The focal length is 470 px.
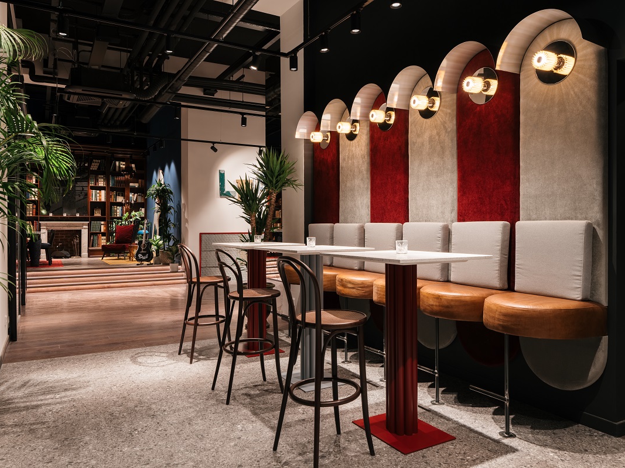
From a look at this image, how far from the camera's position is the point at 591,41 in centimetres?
270

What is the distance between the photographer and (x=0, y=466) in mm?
2227

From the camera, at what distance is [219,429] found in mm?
2654

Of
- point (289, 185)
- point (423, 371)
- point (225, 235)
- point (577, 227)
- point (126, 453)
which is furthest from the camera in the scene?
point (225, 235)

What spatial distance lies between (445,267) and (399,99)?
5.36ft

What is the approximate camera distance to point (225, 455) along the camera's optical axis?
2.34 m

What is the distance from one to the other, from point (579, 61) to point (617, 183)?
2.65ft

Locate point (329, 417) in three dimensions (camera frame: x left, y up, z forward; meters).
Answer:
(-0.10, -1.11, 2.84)

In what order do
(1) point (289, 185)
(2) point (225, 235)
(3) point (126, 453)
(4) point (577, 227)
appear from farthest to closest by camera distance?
(2) point (225, 235)
(1) point (289, 185)
(4) point (577, 227)
(3) point (126, 453)

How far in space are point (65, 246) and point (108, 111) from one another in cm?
543

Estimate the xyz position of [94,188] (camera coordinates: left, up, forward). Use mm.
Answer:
(6847, 1424, 14540)

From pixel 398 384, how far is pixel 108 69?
9431 mm

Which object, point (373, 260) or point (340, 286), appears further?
point (340, 286)

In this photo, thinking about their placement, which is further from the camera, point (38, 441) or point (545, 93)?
point (545, 93)

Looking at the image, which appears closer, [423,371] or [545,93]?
[545,93]

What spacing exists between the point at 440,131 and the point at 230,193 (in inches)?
298

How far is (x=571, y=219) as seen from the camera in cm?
295

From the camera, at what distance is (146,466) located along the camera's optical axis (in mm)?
2220

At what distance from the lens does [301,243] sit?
596cm

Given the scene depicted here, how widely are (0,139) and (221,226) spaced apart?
27.1 ft

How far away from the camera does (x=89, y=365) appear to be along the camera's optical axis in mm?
3909

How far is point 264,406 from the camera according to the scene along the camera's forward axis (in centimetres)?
299

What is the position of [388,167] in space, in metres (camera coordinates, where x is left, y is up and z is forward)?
(-0.75, 0.66, 4.68)
